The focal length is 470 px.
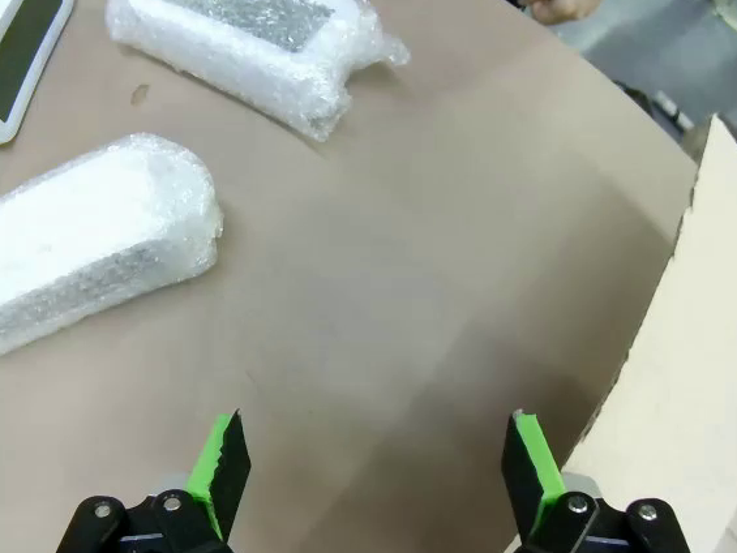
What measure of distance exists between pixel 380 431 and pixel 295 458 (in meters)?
0.048

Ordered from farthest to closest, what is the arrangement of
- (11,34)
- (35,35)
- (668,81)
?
1. (668,81)
2. (35,35)
3. (11,34)

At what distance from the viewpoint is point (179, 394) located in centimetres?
23.4

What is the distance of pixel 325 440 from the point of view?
0.241m

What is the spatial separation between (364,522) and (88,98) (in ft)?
1.023

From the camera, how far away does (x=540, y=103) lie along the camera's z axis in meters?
0.303

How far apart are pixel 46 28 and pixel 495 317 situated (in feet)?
1.179

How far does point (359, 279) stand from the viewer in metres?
0.260

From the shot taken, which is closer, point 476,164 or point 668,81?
point 476,164

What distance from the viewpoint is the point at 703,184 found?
0.164 meters

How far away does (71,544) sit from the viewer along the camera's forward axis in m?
0.077

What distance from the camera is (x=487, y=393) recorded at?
0.845 ft

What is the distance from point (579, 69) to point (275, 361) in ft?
0.992

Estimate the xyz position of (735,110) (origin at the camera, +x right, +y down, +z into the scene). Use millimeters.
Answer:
(1526, -696, 1458)

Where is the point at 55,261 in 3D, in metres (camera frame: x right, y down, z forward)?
(-0.128, -0.007, 0.165)

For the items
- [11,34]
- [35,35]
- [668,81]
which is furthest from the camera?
[668,81]

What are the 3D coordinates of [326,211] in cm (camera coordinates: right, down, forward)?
(-2.3, -3.6, 26.5)

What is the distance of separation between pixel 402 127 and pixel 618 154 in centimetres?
16.3

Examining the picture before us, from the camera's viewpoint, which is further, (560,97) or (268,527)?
(560,97)

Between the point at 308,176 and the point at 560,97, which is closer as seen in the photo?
the point at 308,176

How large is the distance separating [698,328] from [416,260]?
155 millimetres

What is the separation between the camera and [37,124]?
0.251 meters

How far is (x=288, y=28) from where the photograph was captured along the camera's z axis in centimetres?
23.1
